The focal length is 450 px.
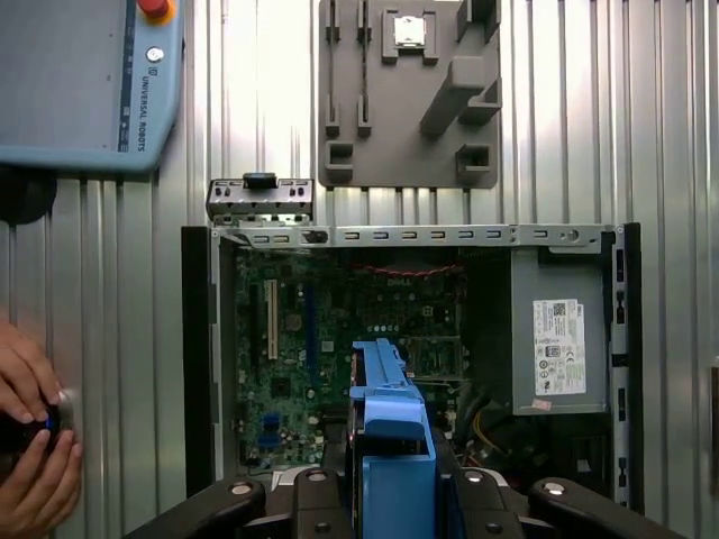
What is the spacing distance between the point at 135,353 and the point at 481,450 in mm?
406

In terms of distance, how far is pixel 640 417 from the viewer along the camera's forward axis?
1.156ft

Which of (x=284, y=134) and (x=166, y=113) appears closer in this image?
(x=166, y=113)

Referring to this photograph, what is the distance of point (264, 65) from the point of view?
0.511 metres

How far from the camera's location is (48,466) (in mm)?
459

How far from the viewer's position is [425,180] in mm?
511

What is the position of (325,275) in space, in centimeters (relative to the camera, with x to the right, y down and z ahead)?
(-3.8, 0.0, 49.1)

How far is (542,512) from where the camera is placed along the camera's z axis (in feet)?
0.345

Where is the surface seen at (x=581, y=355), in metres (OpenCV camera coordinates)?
(0.182, 0.066, 0.362)

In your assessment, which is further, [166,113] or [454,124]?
[454,124]

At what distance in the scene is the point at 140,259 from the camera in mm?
500

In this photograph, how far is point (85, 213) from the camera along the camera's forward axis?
1.636 feet

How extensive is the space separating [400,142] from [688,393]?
46.1 cm

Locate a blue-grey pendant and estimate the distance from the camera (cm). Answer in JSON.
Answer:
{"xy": [80, 80], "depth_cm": 46.9}

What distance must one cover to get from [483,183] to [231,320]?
32.1 cm

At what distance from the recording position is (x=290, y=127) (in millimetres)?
512

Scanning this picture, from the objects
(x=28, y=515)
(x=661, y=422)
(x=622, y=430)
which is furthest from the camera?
(x=661, y=422)
